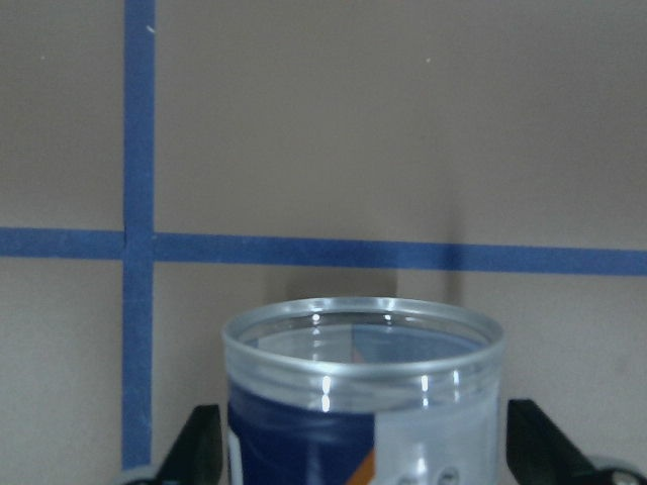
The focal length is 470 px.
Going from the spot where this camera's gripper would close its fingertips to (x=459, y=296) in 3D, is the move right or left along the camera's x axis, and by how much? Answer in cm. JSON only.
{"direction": "right", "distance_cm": 3.7}

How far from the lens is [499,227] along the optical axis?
17.2 cm

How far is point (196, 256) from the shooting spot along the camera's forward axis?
0.163 metres

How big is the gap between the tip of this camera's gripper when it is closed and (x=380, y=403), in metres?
0.065

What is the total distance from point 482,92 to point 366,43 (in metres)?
0.045

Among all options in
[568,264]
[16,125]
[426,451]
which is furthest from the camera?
[568,264]

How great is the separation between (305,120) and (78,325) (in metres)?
0.105

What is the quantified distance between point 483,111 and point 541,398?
11.0cm

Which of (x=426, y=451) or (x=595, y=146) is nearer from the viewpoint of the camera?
(x=426, y=451)

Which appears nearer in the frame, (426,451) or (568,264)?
(426,451)

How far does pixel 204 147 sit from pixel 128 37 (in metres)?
0.043

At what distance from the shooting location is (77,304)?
0.160m

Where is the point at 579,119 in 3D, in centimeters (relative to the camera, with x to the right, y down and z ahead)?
(9.4, -4.6, 17.2)

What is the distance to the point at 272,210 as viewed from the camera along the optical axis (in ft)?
0.538

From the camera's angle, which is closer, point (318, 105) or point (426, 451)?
point (426, 451)

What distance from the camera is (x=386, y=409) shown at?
0.327 feet

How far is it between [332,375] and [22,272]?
0.391 feet

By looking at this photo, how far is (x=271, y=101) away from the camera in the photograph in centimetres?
16.1

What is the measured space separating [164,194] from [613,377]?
0.592ft

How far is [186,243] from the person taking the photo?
0.532 ft

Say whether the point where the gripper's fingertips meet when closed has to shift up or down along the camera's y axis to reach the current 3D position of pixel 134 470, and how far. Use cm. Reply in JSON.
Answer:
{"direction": "down", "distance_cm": 2.2}

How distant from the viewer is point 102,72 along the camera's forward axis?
15.6 centimetres

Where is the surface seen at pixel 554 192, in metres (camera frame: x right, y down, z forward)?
(0.085, -0.019, 0.173)

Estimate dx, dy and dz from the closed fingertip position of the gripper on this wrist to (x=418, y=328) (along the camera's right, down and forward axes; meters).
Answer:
(0.021, -0.027, 0.008)

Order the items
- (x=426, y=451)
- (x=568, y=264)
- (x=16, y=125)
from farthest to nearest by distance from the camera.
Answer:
(x=568, y=264) > (x=16, y=125) > (x=426, y=451)

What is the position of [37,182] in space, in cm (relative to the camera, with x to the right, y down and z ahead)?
(-9.6, -2.1, 15.6)

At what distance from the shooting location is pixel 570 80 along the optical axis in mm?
171
